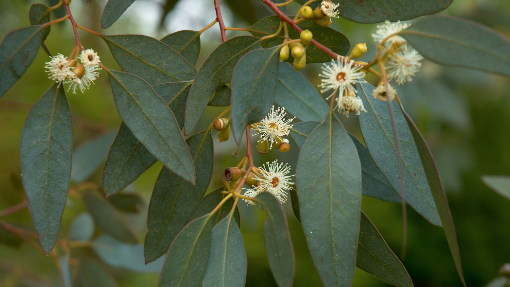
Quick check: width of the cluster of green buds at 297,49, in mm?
About 12 mm across.
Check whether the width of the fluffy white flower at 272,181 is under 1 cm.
no
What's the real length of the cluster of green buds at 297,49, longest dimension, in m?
That's around 0.02 m.
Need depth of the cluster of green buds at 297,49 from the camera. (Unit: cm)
It's roughly 26 cm from the lens.
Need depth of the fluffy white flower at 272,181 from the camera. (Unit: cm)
Roughly 28 cm.
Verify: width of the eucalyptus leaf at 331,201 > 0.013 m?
yes
